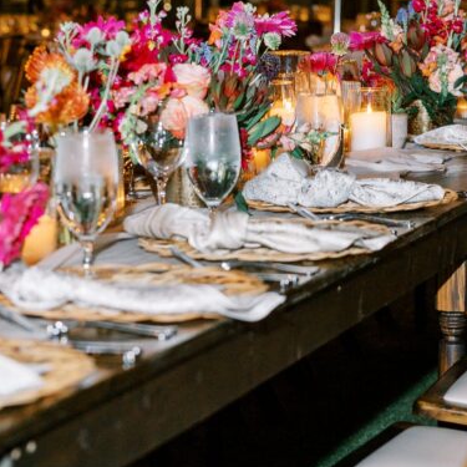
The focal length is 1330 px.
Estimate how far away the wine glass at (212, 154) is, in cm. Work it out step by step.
Endpoints: (212, 111), (212, 210)
Actual span ≈ 16.1 cm
Apparent span = 210 - 111 = 99 px
Depth = focal length · actual span / apparent span = 1330 · 16.1 / 99 = 216.3 cm
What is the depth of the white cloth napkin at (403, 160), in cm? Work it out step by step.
Endpoints: (344, 163), (451, 159)
Actual span ≈ 25.3 cm
Apparent span = √((451 - 344)² + (163 - 159)²) = 107 px
Depth = focal length · actual span / apparent span = 1330 · 25.3 / 107 = 314.5 cm
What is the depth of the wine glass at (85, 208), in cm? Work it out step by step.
Endpoints: (85, 128), (85, 271)
Actual span ≈ 19.8 cm
Apparent span = 271 - 128 = 143 px
Depth = focal length · actual span / apparent span = 1330 · 19.8 / 143 = 184.2 cm
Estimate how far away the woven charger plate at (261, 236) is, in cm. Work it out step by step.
Endpoints: (124, 222), (384, 248)
Actual span ≈ 39.1 cm
Apparent span = √((384 - 124)² + (248 - 222)²) = 261 px
Depth = focal length · actual span / apparent span = 1330 · 39.1 / 261 = 199.2 cm
